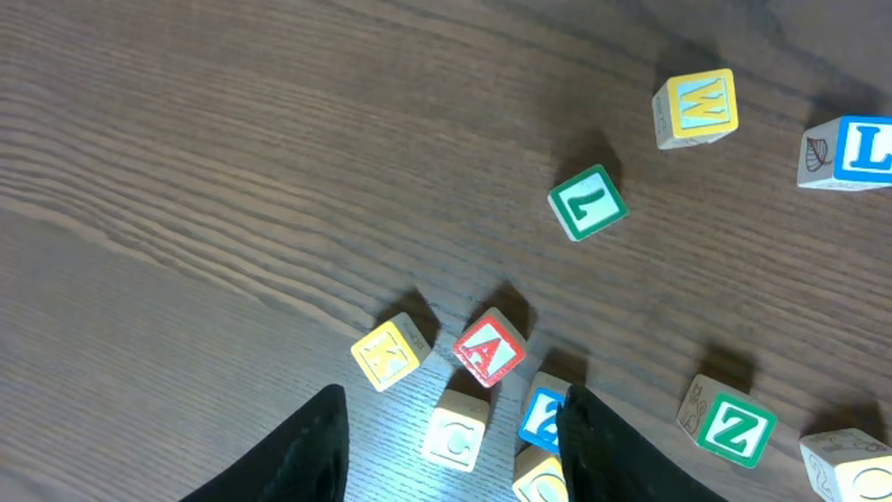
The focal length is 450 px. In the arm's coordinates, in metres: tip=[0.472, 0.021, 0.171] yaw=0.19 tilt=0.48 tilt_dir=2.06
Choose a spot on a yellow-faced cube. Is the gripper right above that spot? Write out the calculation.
Yellow-faced cube: pixel (392, 350)
Where the gripper would land: (489, 317)
Offset right in the picture: about -0.053 m
Offset up in the picture: about -0.020 m
Picture right, in the arm's axes = (cos(yaw), sin(yaw)) = (cos(0.19), sin(0.19)) = (0.982, 0.189)
Picture up, in the arm's axes = (-sin(yaw), cos(yaw)) = (-0.189, 0.982)
Move = offset right * picture right + offset up * picture up = -0.053 * (0.982, 0.189) + (-0.020) * (-0.189, 0.982) = (-0.048, -0.030) m
Target = tip + move = (0.472, 0.021) + (-0.048, -0.030) = (0.424, -0.009) m
Distance to move = sqrt((-0.048)^2 + (-0.030)^2) = 0.057 m
Lined up (within 0.02 m)? 0.057 >= 0.02, so no
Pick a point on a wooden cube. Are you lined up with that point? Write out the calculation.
Wooden cube: pixel (453, 439)
Where the gripper would land: (489, 317)
Offset right in the picture: about -0.018 m
Offset up in the picture: about -0.068 m
Picture right, in the arm's axes = (cos(yaw), sin(yaw)) = (cos(0.19), sin(0.19)) = (0.982, 0.189)
Picture up, in the arm's axes = (-sin(yaw), cos(yaw)) = (-0.189, 0.982)
Move = offset right * picture right + offset up * picture up = -0.018 * (0.982, 0.189) + (-0.068) * (-0.189, 0.982) = (-0.005, -0.070) m
Target = tip + move = (0.472, 0.021) + (-0.005, -0.070) = (0.467, -0.049) m
Distance to move = sqrt((-0.005)^2 + (-0.070)^2) = 0.070 m
Lined up (within 0.02 m)? 0.070 >= 0.02, so no
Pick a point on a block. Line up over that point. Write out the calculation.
Block: pixel (694, 99)
Where the gripper would land: (489, 317)
Offset right in the picture: about 0.099 m
Offset up in the picture: about 0.110 m
Picture right, in the arm's axes = (cos(yaw), sin(yaw)) = (cos(0.19), sin(0.19)) = (0.982, 0.189)
Picture up, in the arm's axes = (-sin(yaw), cos(yaw)) = (-0.189, 0.982)
Move = offset right * picture right + offset up * picture up = 0.099 * (0.982, 0.189) + 0.110 * (-0.189, 0.982) = (0.076, 0.127) m
Target = tip + move = (0.472, 0.021) + (0.076, 0.127) = (0.548, 0.148) m
Distance to move = sqrt(0.076^2 + 0.127^2) = 0.148 m
Lined up before the move (within 0.02 m)? 0.148 >= 0.02, so no
